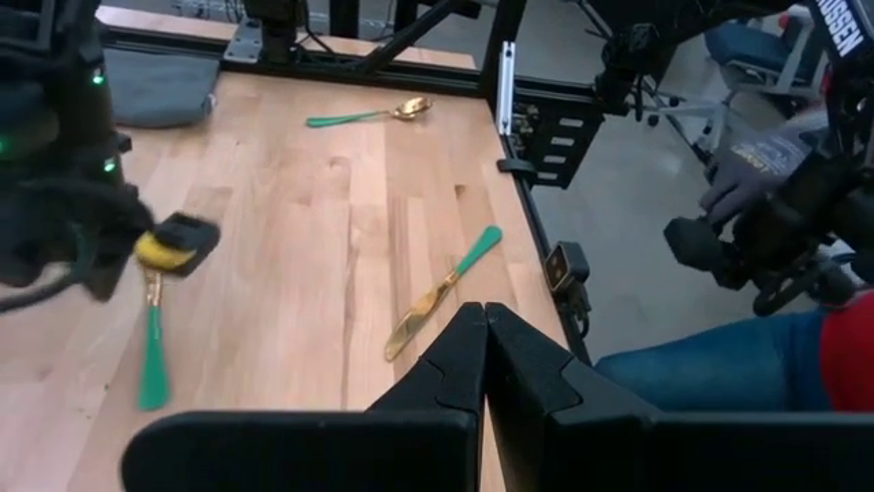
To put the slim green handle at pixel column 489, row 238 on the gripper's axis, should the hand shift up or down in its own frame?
down
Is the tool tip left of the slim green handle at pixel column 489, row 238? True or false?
true
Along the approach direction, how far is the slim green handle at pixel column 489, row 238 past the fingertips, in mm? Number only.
424
